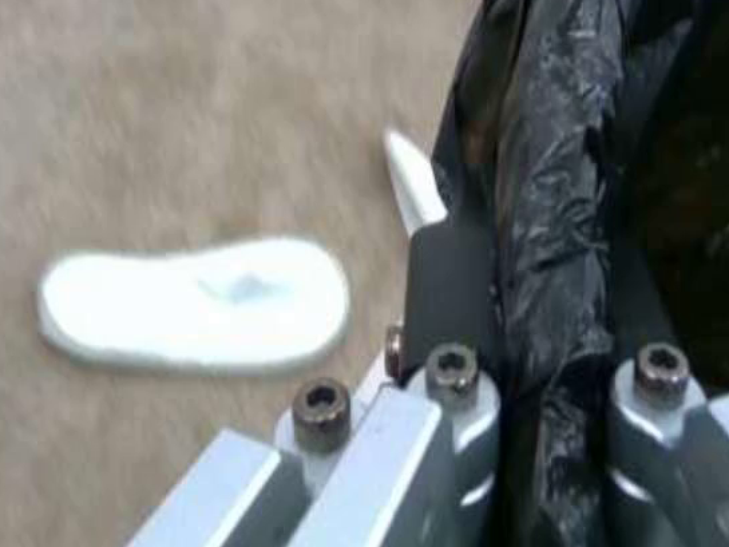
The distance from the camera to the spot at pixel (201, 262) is 637 millimeters.
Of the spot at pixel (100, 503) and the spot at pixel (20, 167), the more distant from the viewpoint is the spot at pixel (20, 167).
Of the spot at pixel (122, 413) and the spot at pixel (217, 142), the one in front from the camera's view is the spot at pixel (122, 413).
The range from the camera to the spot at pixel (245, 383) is 615 millimeters.
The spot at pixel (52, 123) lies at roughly 672 millimeters from the camera.
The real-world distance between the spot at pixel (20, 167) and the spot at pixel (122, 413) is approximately 210 millimeters.
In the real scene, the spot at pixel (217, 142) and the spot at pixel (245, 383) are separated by 227 millimeters, point to point.
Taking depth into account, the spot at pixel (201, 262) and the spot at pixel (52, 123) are 185 millimeters apart.
